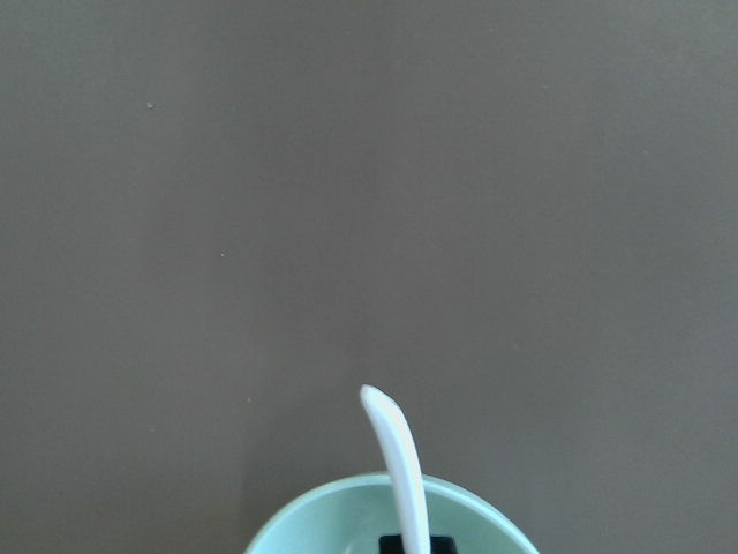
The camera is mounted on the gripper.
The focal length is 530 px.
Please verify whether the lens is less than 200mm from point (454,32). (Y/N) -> N
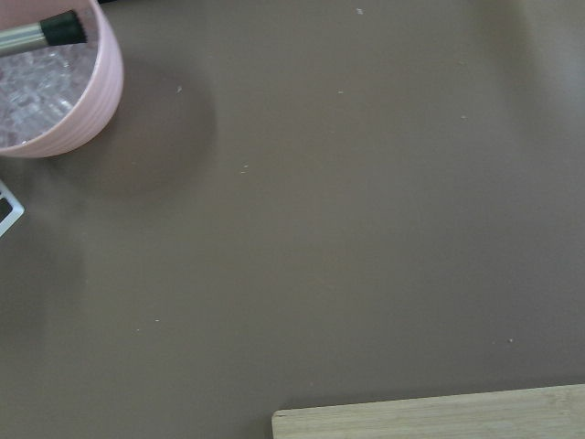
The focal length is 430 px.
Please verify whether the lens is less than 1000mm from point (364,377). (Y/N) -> Y
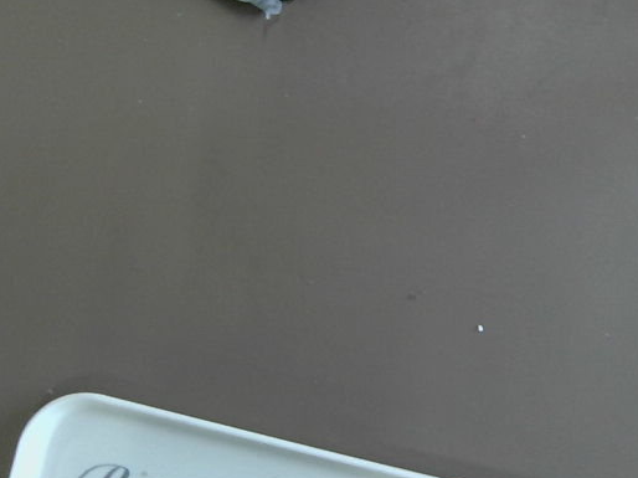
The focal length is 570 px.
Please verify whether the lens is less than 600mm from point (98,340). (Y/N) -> Y
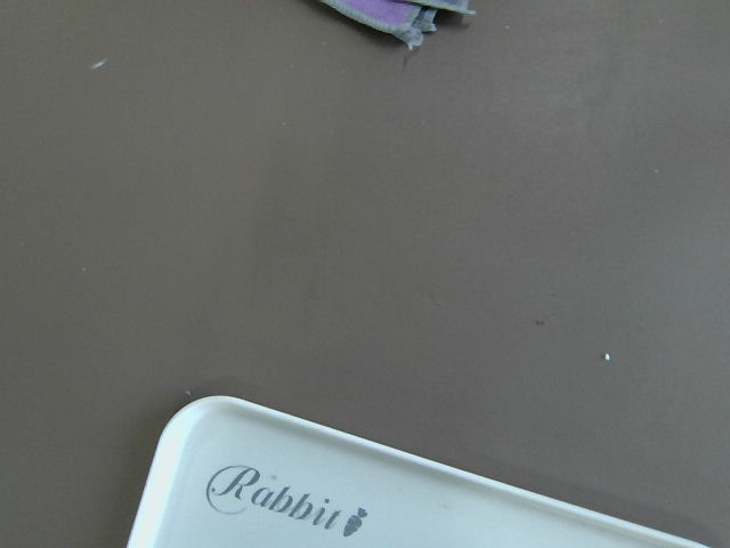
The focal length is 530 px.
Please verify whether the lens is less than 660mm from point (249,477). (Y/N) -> Y
